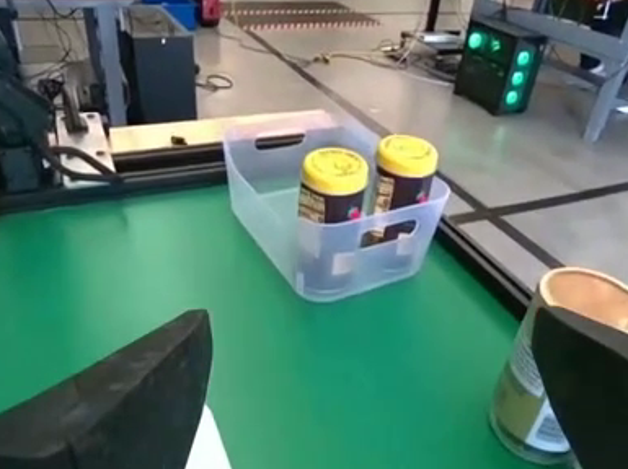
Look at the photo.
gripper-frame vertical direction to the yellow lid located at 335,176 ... Down.
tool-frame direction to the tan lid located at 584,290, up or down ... Down.
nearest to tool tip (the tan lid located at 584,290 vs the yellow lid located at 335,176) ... The tan lid.
